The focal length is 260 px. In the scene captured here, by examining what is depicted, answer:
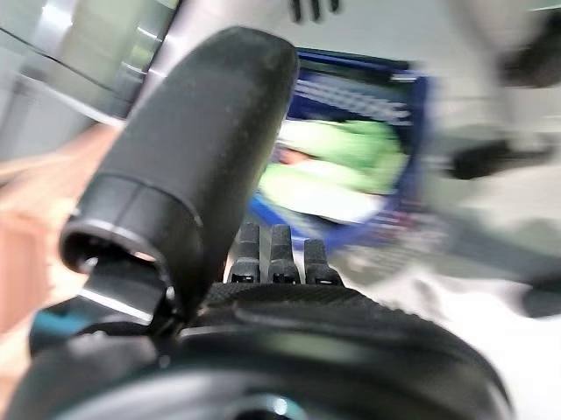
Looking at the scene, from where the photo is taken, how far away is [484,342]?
494mm

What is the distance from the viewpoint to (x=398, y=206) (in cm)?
37.8

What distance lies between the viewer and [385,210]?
1.251 feet

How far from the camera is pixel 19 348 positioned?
0.36m

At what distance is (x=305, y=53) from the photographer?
0.52m

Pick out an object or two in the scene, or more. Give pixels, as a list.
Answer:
- basket (412,115)
